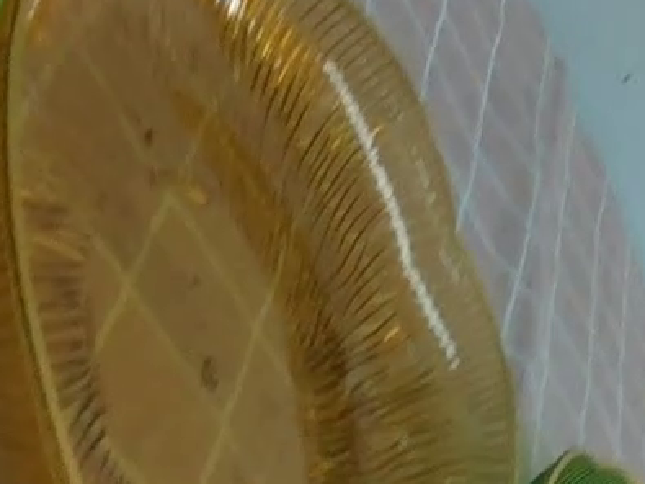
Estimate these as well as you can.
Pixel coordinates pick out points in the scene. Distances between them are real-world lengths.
The straight-line distance between pixel (337, 322) and pixel (418, 465) is 5 centimeters.
The camera depth at pixel (338, 8) is 43 centimeters.
Pixel (409, 54) has a depth from the camera of 59 centimeters.
In camera coordinates, pixel (309, 89) has a depth of 43 centimeters.
Between pixel (278, 309) and pixel (547, 460), the distance is 24 centimeters.
Pixel (278, 309) and pixel (547, 460) differ in depth, and the closer of them is pixel (278, 309).
The distance between the lens and pixel (337, 322) is 45 centimeters.
